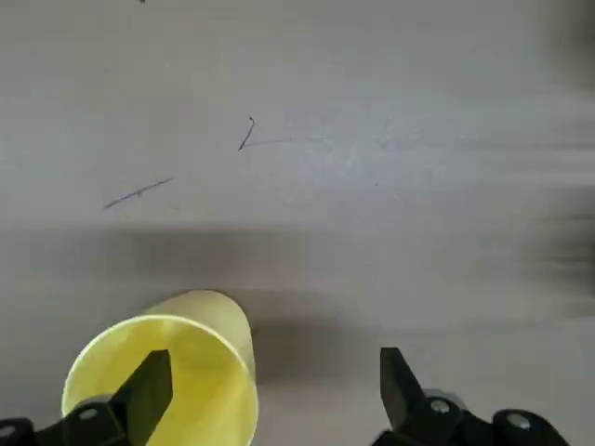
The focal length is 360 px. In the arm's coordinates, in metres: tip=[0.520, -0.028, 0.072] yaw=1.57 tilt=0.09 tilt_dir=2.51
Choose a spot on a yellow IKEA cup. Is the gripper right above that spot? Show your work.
Yellow IKEA cup: at (195, 420)
Where the gripper would land: (279, 307)
Offset right in the picture ≈ -0.042 m
Offset up in the picture ≈ -0.043 m
Picture right, in the arm's axes = (cos(yaw), sin(yaw)) = (cos(1.57), sin(1.57)) = (0.001, 1.000)
Picture up, in the arm's axes = (-sin(yaw), cos(yaw)) = (-1.000, 0.001)
Move = offset right * picture right + offset up * picture up = -0.042 * (0.001, 1.000) + (-0.043) * (-1.000, 0.001) = (0.043, -0.042) m
Goal = tip + move = (0.520, -0.028) + (0.043, -0.042) = (0.563, -0.070) m
Length of the move = sqrt(0.043^2 + (-0.042)^2) = 0.060 m
Lined up (within 0.02 m)? 0.060 >= 0.02, so no
